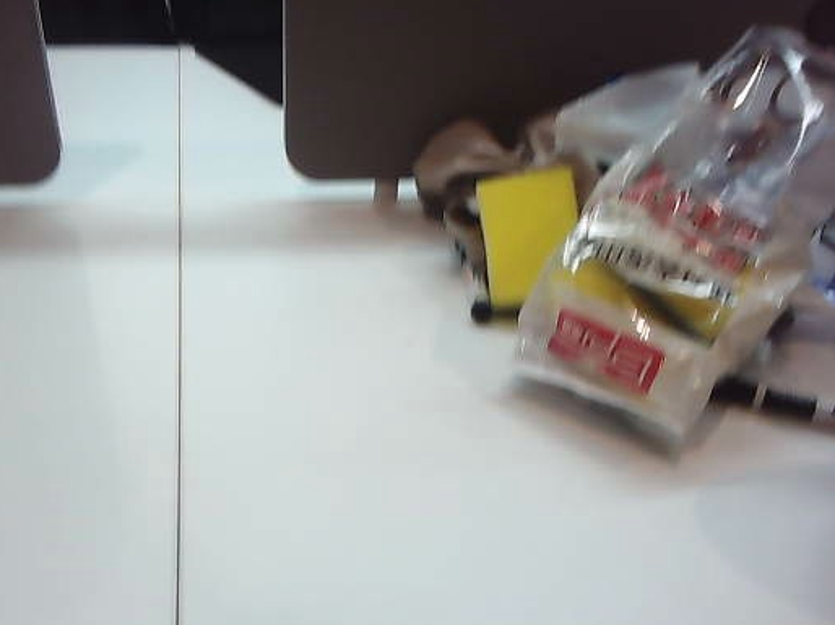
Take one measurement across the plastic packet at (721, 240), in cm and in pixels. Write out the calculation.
Actual size ≈ 12.8 cm
Opposite edges: (611, 169), (794, 287)
Apparent size = √((794 − 611)² + (287 − 169)²) = 218 px
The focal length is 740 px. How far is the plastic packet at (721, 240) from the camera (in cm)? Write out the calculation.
Distance = focal length × actual size ÷ apparent size = 740 × 12.8 ÷ 218 = 43.4 cm
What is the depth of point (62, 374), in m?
0.46
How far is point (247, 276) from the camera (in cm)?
58.1
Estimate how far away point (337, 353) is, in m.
0.49
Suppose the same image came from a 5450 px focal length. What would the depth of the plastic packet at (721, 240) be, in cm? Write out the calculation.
Distance = focal length × actual size ÷ apparent size = 5450 × 12.8 ÷ 218 = 320.0 cm
